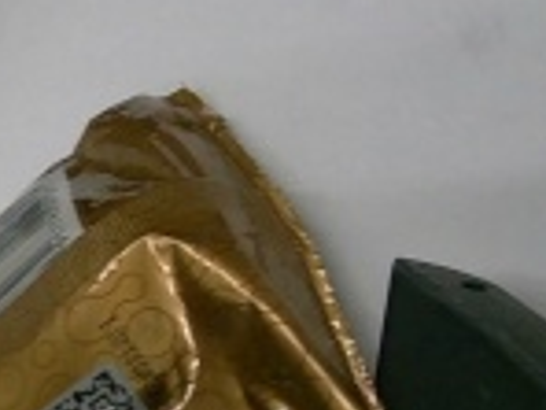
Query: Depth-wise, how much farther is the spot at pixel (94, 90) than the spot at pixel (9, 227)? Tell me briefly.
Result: Estimated 1.8 inches.
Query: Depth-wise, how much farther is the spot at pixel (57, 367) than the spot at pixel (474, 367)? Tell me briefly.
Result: Estimated 1.1 inches.
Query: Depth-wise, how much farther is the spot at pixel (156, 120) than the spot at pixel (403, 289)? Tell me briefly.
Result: Estimated 2.1 inches.
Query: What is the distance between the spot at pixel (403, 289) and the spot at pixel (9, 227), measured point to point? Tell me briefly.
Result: That's roughly 3.0 inches.
